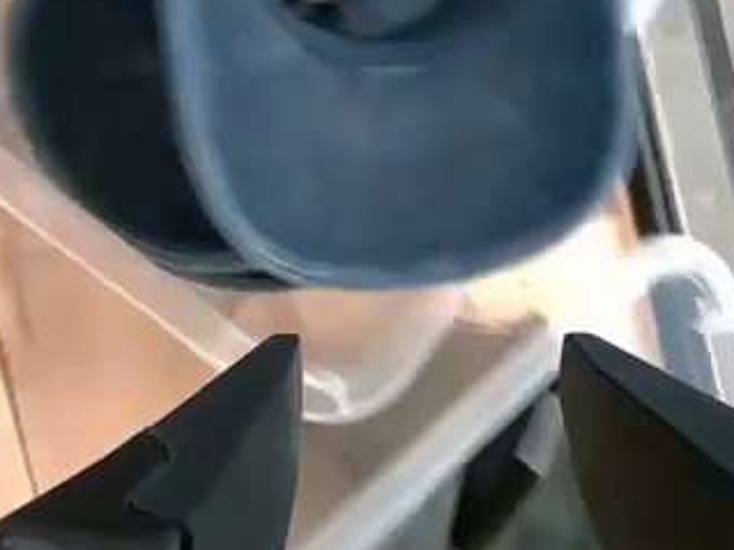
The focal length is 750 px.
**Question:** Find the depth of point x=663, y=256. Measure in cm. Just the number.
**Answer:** 28.1

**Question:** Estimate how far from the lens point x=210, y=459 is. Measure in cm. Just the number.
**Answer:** 6.9

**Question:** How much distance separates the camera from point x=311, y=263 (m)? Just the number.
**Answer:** 0.209

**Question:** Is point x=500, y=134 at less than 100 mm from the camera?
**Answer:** no

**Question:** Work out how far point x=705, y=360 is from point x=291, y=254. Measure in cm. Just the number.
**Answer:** 19.9

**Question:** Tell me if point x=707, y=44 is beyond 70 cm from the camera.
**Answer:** yes

